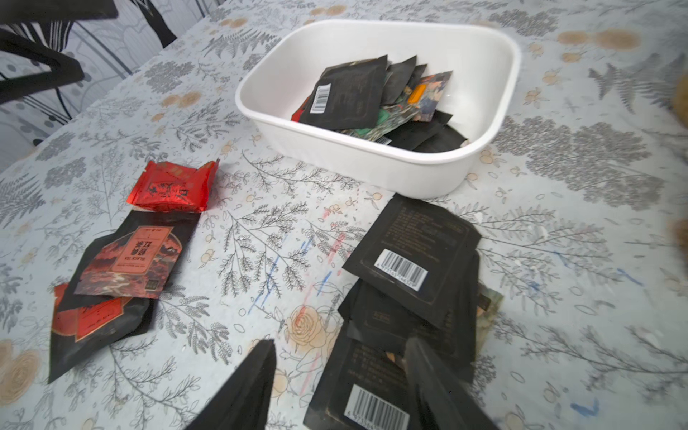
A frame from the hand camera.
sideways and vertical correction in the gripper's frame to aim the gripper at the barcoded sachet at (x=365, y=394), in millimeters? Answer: Right 14 mm / down 70 mm
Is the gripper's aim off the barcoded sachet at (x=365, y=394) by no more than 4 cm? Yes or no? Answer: No
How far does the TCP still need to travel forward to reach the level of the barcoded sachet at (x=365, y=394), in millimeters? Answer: About 24 mm
